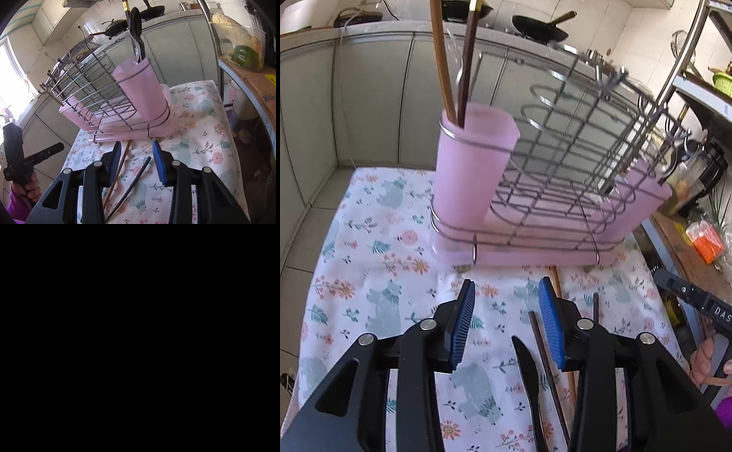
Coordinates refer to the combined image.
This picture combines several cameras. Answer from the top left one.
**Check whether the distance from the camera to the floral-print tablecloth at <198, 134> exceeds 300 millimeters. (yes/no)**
No

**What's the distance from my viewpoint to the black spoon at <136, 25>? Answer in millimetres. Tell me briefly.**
The camera is 106 millimeters from the black spoon at <136, 25>.

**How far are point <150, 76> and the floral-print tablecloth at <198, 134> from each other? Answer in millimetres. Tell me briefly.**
Straight line: 147 millimeters.

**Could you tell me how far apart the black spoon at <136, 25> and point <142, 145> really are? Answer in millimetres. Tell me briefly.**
That's roughly 238 millimeters.

